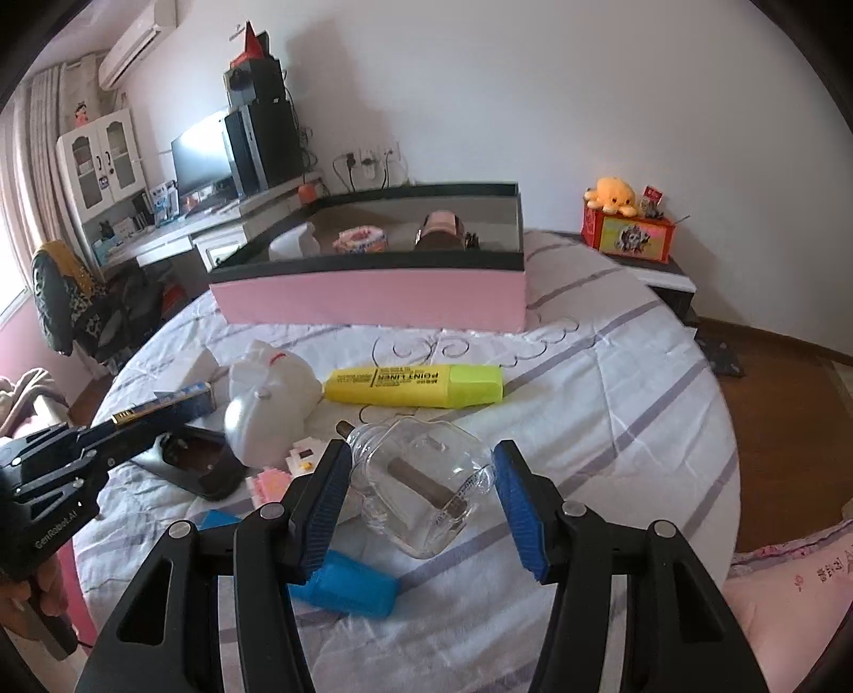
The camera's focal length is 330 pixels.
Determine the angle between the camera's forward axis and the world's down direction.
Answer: 52 degrees
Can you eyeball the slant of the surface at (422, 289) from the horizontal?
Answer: 88 degrees
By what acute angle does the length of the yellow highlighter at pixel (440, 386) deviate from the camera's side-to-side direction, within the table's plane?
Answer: 7 degrees
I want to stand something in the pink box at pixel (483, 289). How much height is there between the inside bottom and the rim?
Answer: 4.2 cm
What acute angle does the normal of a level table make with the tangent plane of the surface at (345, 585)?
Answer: 83 degrees
